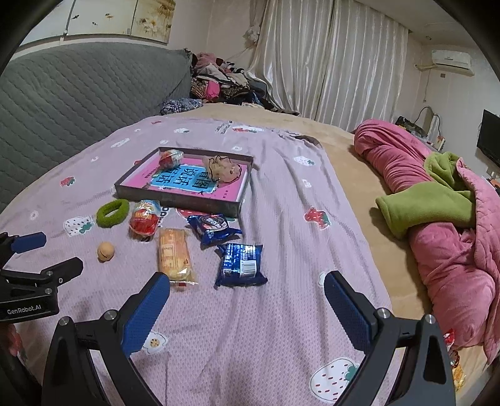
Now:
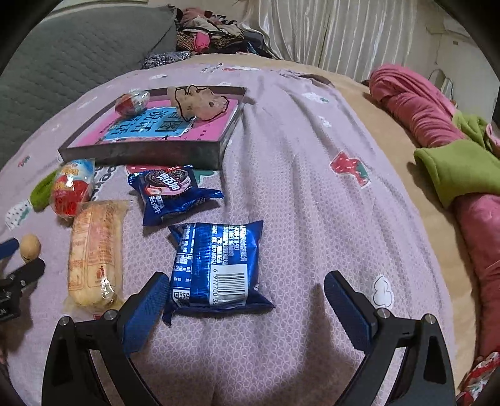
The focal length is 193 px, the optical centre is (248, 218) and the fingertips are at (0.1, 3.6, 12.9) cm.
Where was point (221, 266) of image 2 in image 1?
[244, 260]
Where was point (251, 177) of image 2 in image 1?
[256, 223]
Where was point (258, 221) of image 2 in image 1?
[260, 245]
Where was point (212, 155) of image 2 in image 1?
[234, 209]
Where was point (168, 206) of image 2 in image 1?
[215, 235]
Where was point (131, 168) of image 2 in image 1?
[181, 211]
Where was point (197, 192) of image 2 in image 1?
[229, 230]
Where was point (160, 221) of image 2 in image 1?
[209, 243]
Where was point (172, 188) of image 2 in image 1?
[217, 227]
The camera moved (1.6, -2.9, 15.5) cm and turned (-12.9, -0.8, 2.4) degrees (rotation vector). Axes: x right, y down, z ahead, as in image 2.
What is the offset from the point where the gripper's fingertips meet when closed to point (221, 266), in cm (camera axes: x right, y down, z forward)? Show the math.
In image 1: (244, 260)
Lens distortion: small
Corrected for the turn = (244, 260) rotated by (12.9, 0.8, -2.4) degrees = (248, 216)
Parallax in y = 216 - 266 = -50 px
Pixels from centre = 216 - 218 = -2 px
Depth = (focal length * move down - pixels from centre * move ahead) / parallax = (193 * (-2.9) - (-2) * 15.5) / (-50) = (-559.7 - (-31)) / (-50) = -528.7 / (-50) = 10.6 cm
Right of the camera = (x - centre x) * depth / focal length = (221 - 248) * 10.6 / 193 = -1.5 cm
Down from the camera = (y - centre y) * depth / focal length = (266 - 218) * 10.6 / 193 = 2.6 cm
From the fingertips = (right, down, depth) - fingertips = (-1.5, 2.6, 10.6) - (0.1, 3.6, 12.9) = (-1.6, -1.0, -2.3) cm
Between the fingers? maybe
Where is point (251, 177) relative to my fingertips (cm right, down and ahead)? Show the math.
In image 1: (256, 223)
Lens distortion: small
Corrected for the turn = (256, 223) rotated by (12.9, 0.8, -2.4) degrees = (258, 179)
Parallax in x = 258 - 251 = 7 px, too small to triangulate
Depth by eye ≈ 18.9 cm
Right of the camera = (x - centre x) * depth / focal length = (251 - 248) * 18.9 / 193 = 0.3 cm
Down from the camera = (y - centre y) * depth / focal length = (177 - 218) * 18.9 / 193 = -4.0 cm
From the fingertips = (right, down, depth) - fingertips = (0.3, -4.0, 18.9) - (0.1, 3.6, 12.9) = (0.2, -7.6, 6.0) cm
Between the fingers? no
